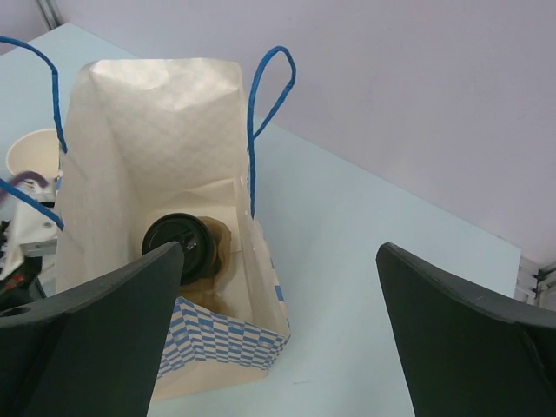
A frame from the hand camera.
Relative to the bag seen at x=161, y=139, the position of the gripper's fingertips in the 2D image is lower.
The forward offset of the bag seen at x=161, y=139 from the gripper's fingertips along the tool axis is 24.2 cm.
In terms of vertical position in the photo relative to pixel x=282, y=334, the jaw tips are further up.
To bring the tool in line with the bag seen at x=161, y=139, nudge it left.
